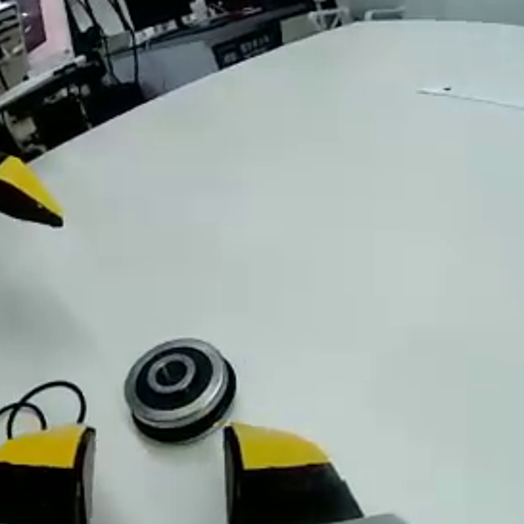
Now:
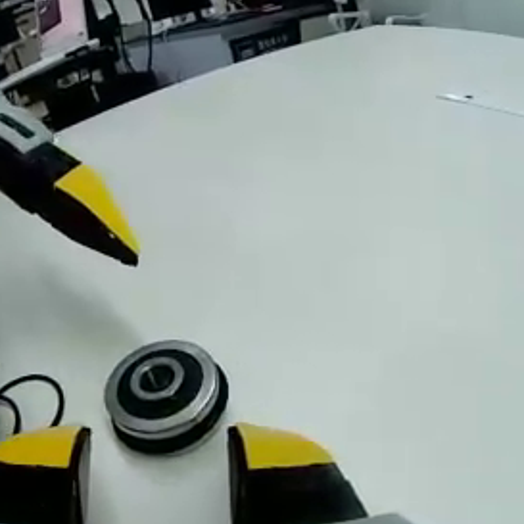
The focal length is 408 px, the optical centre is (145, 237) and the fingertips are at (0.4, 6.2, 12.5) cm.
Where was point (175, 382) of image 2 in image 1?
[187, 377]
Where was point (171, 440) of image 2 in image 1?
[185, 428]
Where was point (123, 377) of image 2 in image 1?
[141, 373]
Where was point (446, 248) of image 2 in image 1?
[430, 238]
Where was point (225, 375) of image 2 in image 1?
[233, 369]
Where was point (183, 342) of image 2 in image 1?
[193, 340]
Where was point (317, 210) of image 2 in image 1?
[305, 210]
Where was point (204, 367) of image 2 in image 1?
[213, 362]
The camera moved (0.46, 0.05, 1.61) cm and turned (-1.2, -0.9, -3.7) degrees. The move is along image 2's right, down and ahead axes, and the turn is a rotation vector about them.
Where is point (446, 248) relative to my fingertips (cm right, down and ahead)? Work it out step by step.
Same point in image 1: (430, 238)
Lens distortion: too large to triangulate
Estimated depth ≈ 16.4 cm
Right of the camera ≈ 15.1 cm
Down from the camera ≈ 0.5 cm
From the fingertips = (right, down, depth) - fingertips = (15.1, 0.5, 16.4) - (0.4, 6.2, 12.5) = (14.7, -5.7, 3.9) cm
Between the fingers? no
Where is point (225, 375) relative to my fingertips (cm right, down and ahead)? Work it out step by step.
Same point in image 1: (233, 369)
Lens distortion: small
Corrected for the turn = (233, 369) rotated by (1.2, 0.9, 3.7) degrees = (231, 366)
Shift in y = 366 - 375 = -9 px, too small to triangulate
Estimated depth ≈ 14.4 cm
Right of the camera ≈ 3.0 cm
Down from the camera ≈ 5.1 cm
From the fingertips = (right, down, depth) - fingertips = (3.0, 5.1, 14.4) - (0.4, 6.2, 12.5) = (2.6, -1.1, 1.9) cm
Between the fingers? no
